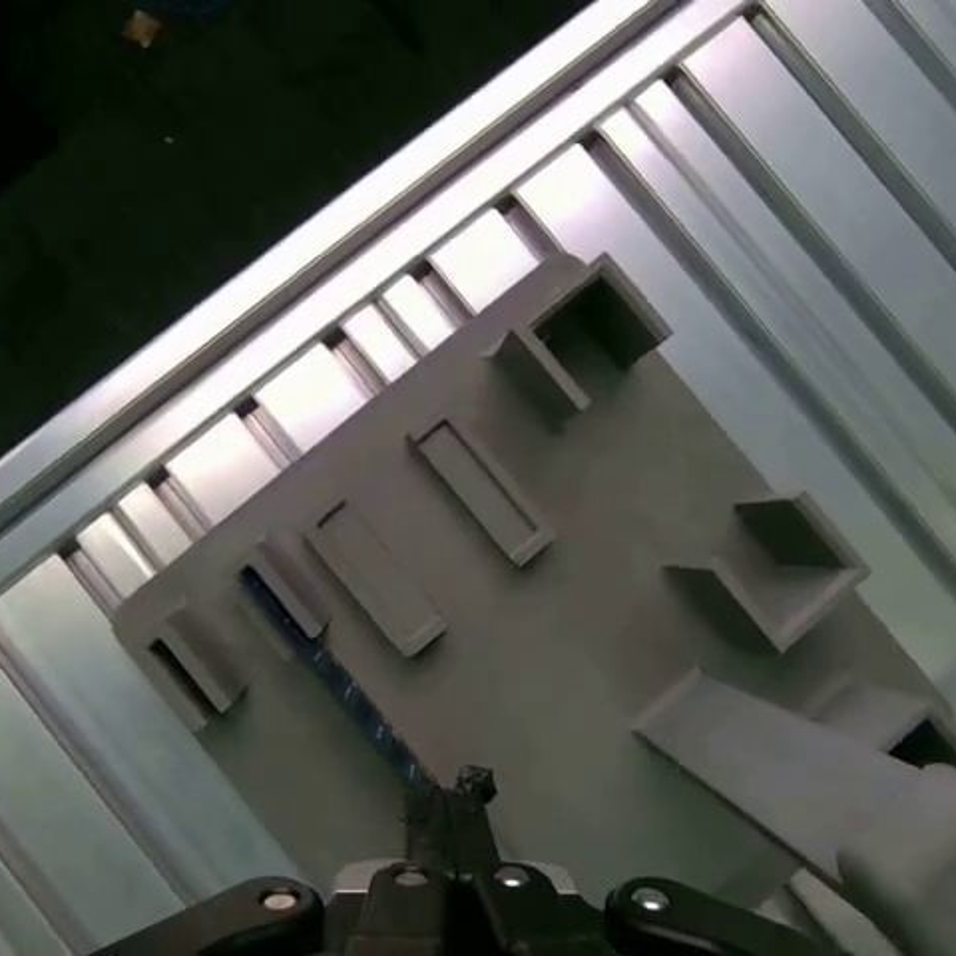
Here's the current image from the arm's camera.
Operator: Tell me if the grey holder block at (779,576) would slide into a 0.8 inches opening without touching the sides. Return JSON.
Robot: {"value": false}
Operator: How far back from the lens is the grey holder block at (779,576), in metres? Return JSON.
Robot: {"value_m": 0.261}
